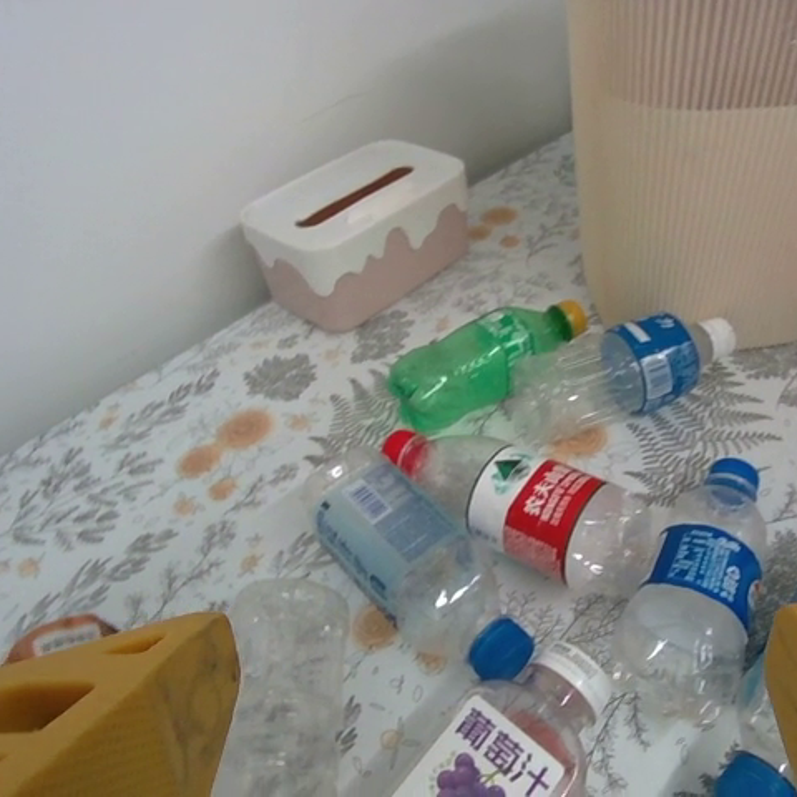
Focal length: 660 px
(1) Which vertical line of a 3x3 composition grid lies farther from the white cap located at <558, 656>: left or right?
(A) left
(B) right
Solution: (A) left
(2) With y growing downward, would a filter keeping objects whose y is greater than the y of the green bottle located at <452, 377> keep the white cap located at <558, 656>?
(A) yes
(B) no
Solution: (A) yes
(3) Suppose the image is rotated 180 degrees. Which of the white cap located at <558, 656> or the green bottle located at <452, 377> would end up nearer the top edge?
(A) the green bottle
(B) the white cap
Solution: (B) the white cap
